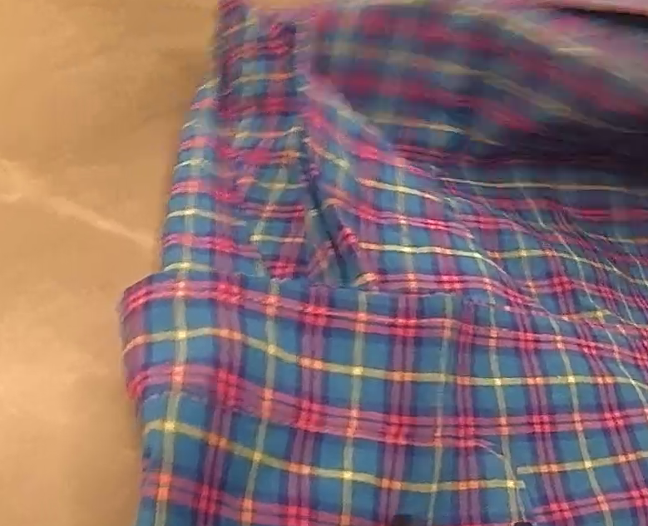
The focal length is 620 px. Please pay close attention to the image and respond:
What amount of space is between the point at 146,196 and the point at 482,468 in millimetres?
165

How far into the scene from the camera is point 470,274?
0.247 m

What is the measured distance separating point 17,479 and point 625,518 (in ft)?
0.643

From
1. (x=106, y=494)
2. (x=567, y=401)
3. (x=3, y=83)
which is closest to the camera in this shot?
(x=106, y=494)

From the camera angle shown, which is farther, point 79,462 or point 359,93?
point 359,93

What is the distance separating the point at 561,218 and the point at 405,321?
0.120 metres

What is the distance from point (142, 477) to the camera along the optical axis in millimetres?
162

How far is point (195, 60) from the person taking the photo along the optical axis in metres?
0.335

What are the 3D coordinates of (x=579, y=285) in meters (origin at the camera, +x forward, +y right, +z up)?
(0.262, 0.112, -0.008)

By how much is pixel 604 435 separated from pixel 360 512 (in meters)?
0.098

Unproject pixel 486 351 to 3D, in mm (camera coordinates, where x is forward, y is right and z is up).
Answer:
(221, 58, -31)

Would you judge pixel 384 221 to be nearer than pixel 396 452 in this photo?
No

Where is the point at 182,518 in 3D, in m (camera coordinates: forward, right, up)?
(0.155, -0.040, -0.065)

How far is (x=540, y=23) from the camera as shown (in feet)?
0.826

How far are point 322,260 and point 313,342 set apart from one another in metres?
0.041

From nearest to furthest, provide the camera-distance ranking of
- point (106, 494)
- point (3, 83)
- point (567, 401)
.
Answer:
point (106, 494)
point (567, 401)
point (3, 83)

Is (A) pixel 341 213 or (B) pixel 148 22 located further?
(B) pixel 148 22

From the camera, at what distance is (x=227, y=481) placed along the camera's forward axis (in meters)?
0.169

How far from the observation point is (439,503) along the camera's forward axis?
0.176 metres

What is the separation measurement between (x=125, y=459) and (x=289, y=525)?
0.169ft

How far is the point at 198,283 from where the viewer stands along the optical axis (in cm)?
20.7

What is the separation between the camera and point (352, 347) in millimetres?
211

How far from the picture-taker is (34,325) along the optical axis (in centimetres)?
19.5
